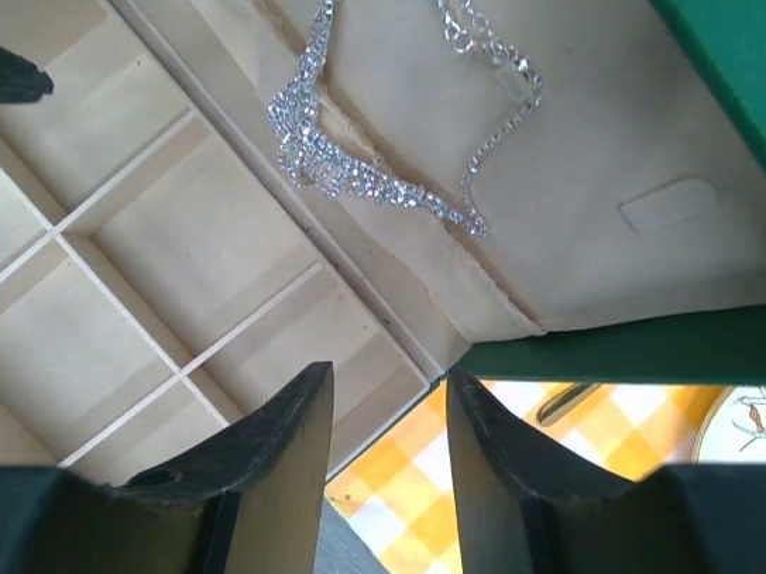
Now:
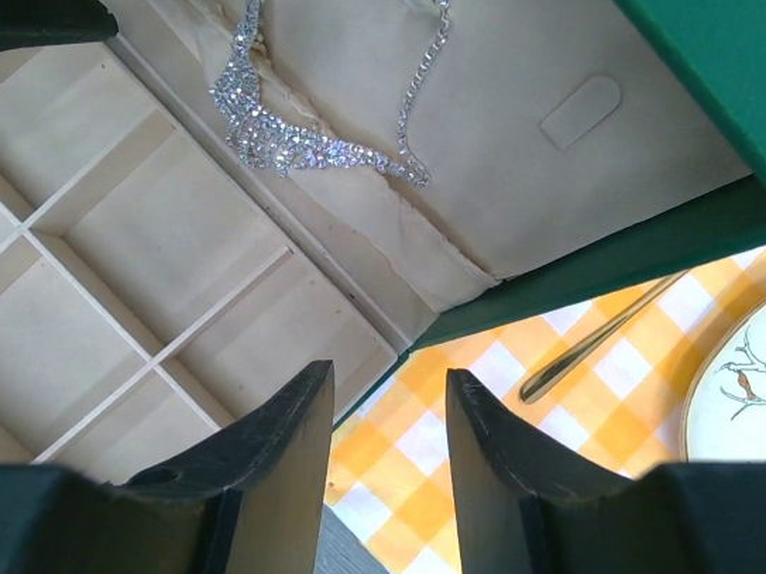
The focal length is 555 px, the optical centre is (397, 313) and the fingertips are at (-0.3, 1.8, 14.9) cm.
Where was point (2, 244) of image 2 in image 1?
[33, 247]
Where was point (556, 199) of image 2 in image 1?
[623, 274]
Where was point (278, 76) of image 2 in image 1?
[337, 105]
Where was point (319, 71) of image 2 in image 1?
[383, 110]
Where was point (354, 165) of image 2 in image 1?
[412, 205]
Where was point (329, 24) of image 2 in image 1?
[400, 70]
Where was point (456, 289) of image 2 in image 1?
[497, 329]
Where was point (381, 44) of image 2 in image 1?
[457, 101]
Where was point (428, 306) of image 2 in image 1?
[462, 337]
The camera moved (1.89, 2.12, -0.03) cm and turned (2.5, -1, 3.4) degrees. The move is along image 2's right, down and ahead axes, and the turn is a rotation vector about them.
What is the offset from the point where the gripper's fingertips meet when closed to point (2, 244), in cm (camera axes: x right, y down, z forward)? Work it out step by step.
In image 1: (33, 247)
Lens distortion: small
Without the rotation = (33, 247) rotated by (-2.5, 1, -3.4) degrees = (45, 293)
Disparity in y = 293 - 244 = 49 px
Pixels from centre = 293 - 313 = -20 px
Depth = (focal length * move down - pixels from centre * move ahead) / disparity = (555 * 2.12 - (-20) * (-0.03)) / 49 = (1176.6 - 0.6) / 49 = 1176 / 49 = 24.0 cm
Right of the camera ~ -17.3 cm
Down from the camera ~ -3.1 cm
Offset = (right, down, depth) - fingertips = (-17.3, -3.1, 24.0) - (-0.3, 1.8, 14.9) = (-17.0, -4.9, 9.1) cm
Between the fingers? no
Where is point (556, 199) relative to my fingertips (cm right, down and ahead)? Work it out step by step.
In image 1: (623, 274)
Lens distortion: small
Without the rotation = (623, 274) rotated by (-2.5, 1, -3.4) degrees = (632, 284)
Disparity in y = 284 - 199 = 85 px
Pixels from centre = 284 - 313 = -29 px
Depth = (focal length * move down - pixels from centre * move ahead) / disparity = (555 * 2.12 - (-29) * (-0.03)) / 85 = (1176.6 - 0.87) / 85 = 1175.73 / 85 = 13.8 cm
Right of the camera = (x - centre x) * depth / focal length = (556 - 397) * 13.8 / 555 = 4.0 cm
Down from the camera = (y - centre y) * depth / focal length = (199 - 313) * 13.8 / 555 = -2.8 cm
Offset = (right, down, depth) - fingertips = (4.0, -2.8, 13.8) - (-0.3, 1.8, 14.9) = (4.3, -4.6, -1.1) cm
Between the fingers? no
